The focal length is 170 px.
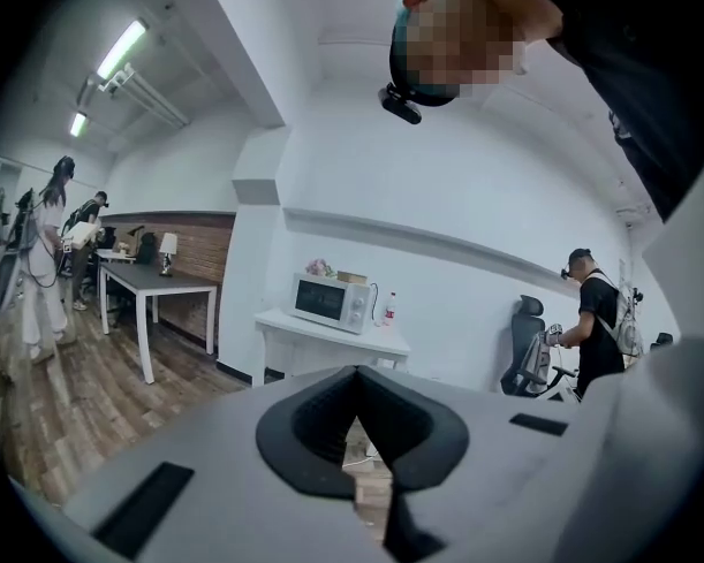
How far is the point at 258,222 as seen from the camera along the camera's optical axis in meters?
1.236

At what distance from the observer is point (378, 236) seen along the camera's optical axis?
134.4cm

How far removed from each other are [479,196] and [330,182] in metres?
1.202

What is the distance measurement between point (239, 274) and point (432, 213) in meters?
1.557

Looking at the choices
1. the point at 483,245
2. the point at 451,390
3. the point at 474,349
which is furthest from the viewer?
the point at 474,349

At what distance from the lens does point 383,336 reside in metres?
0.922

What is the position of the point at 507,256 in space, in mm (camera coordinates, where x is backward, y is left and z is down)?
(-1175, -1311, -218)

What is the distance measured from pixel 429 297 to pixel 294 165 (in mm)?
1518

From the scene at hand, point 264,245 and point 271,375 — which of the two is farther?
point 271,375

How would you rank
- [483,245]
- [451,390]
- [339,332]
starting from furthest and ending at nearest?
1. [483,245]
2. [339,332]
3. [451,390]

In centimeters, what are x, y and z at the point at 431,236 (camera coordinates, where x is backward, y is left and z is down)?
(-127.1, -62.0, -35.3)

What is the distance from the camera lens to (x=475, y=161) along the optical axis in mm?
1140

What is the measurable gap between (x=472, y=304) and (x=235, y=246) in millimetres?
2017

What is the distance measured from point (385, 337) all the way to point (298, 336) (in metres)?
0.458

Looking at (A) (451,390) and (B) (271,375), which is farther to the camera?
(B) (271,375)

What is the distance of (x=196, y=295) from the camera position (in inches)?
59.50

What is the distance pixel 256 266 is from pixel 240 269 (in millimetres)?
157

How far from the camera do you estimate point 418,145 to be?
3.839ft

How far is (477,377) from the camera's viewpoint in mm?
1281

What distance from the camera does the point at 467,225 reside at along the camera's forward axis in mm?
1153

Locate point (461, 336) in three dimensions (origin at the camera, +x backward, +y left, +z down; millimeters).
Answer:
(-1294, -926, 468)

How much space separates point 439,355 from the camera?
130.8 cm
